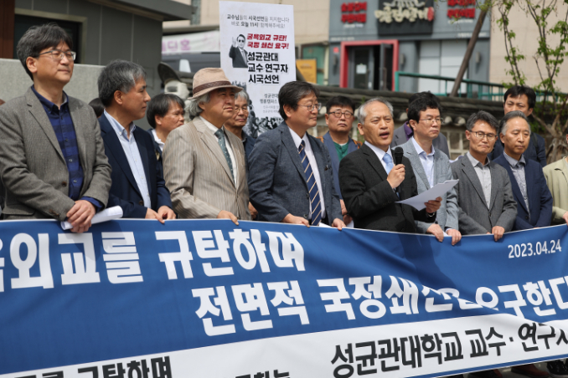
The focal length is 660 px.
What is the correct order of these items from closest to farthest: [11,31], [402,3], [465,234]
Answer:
[465,234], [11,31], [402,3]

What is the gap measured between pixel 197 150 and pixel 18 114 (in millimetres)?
1096

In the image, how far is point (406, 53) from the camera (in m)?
23.1

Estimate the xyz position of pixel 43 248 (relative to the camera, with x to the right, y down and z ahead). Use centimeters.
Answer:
(-114, 29, 315)

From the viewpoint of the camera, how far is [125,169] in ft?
12.3

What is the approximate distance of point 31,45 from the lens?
3285mm

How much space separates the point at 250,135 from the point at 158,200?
2.81m

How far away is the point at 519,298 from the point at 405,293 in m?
0.96

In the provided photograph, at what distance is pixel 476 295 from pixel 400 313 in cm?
67

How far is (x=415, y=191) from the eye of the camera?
435 cm

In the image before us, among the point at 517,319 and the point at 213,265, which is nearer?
the point at 213,265

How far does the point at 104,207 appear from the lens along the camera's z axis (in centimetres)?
333

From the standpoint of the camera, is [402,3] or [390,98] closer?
[390,98]

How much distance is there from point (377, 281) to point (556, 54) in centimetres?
732

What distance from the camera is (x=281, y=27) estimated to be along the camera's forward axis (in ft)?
21.6

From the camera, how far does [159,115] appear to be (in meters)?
5.48

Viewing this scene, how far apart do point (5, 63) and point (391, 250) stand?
18.7ft

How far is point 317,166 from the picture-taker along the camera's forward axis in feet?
14.3

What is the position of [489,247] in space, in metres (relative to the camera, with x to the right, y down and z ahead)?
(1.42, 0.41, 4.56)

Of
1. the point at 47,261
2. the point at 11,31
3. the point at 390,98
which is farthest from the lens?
the point at 390,98

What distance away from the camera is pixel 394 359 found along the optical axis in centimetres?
384

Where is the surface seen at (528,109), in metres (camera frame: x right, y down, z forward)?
(2.37, -0.77, 6.44)

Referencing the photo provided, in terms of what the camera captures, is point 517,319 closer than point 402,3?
Yes
